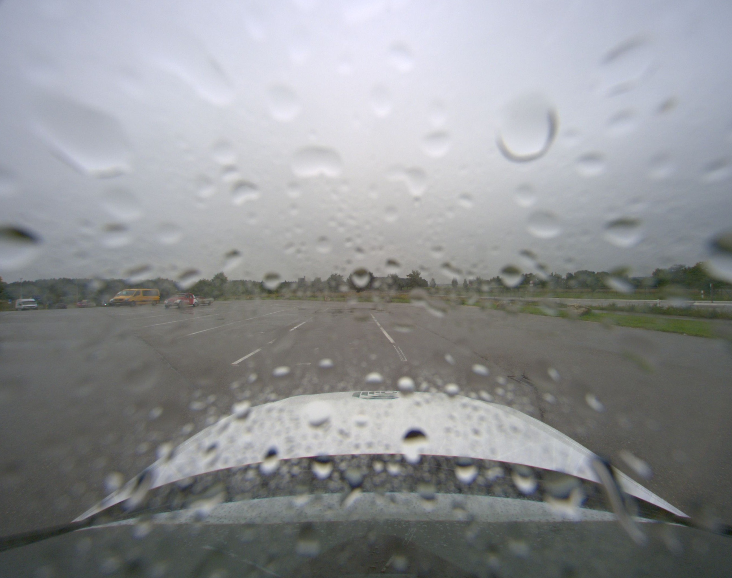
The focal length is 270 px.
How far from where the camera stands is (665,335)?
24.8ft

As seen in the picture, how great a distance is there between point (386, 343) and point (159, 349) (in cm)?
622

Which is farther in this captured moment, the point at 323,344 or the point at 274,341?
the point at 274,341

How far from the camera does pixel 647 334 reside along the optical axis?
7820mm

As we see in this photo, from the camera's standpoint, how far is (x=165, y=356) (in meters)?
6.68

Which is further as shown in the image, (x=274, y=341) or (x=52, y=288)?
(x=52, y=288)

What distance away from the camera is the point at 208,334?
9.93 m

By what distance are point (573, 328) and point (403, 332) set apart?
585cm

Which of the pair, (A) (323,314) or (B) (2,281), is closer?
(A) (323,314)

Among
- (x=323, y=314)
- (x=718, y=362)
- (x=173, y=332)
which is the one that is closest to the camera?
(x=718, y=362)

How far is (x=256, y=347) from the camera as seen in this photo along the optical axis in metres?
7.44

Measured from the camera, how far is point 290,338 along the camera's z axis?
8905mm

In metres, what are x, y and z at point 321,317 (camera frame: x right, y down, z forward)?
(-2.92, 1.73, 16.14)

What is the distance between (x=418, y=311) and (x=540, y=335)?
10.8 metres

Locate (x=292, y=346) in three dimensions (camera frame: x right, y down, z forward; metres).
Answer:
(-2.14, 1.59, 7.48)

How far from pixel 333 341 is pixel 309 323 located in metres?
5.16

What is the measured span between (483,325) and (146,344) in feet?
37.3

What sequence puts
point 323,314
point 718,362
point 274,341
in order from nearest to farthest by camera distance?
point 718,362 < point 274,341 < point 323,314

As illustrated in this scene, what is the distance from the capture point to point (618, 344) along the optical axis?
6620 millimetres

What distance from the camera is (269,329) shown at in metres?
11.1

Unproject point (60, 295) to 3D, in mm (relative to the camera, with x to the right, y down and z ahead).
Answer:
(-86299, 2213, 76032)

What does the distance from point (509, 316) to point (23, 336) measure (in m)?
20.2

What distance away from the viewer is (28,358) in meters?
6.59
